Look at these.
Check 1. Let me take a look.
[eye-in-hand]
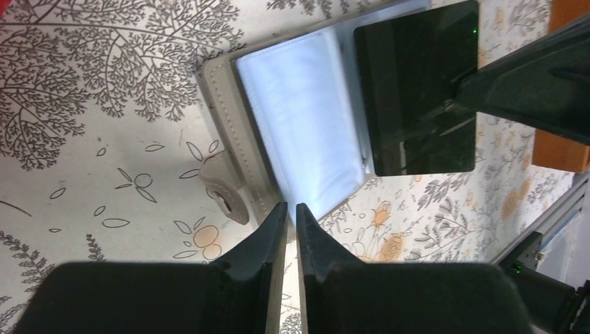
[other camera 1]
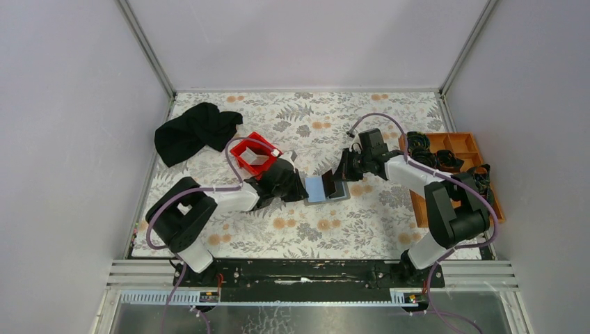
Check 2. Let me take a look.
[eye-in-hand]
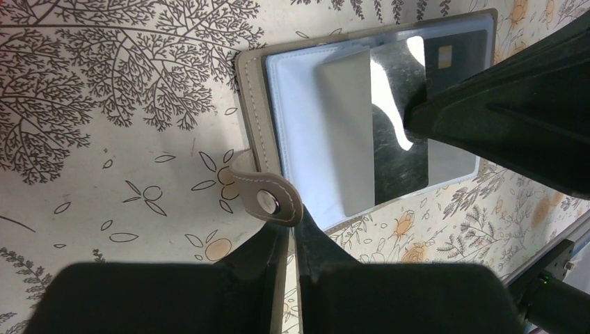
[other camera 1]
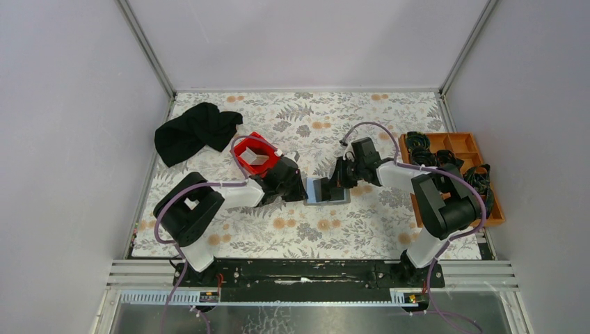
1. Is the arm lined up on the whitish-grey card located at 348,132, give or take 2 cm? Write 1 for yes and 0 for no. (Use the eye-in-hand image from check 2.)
0
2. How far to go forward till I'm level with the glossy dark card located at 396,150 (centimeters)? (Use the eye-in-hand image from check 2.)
It's 3.3 cm.
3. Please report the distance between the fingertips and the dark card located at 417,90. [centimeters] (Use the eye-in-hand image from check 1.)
approx 8.6 cm
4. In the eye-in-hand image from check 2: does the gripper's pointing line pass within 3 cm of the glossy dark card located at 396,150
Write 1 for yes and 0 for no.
0
